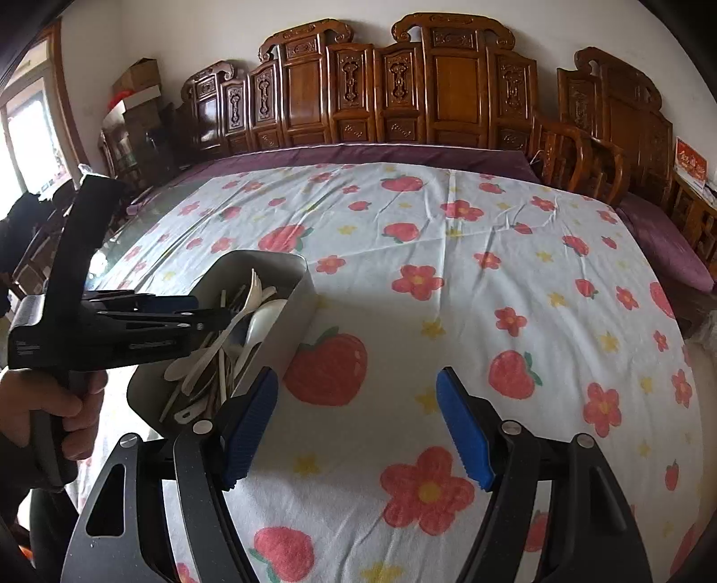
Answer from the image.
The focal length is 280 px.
What is the depth value of point x=319, y=310? -> 0.290 metres
What is the distance between the camera and the carved wooden chairs seen at x=448, y=85? -> 0.827 metres
Does the gap between the lens and point x=495, y=347 exceed 0.1 metres? -> Yes
Report the depth value at point x=304, y=114. -> 1.096 metres
Find the depth of point x=346, y=437. -> 0.197 metres
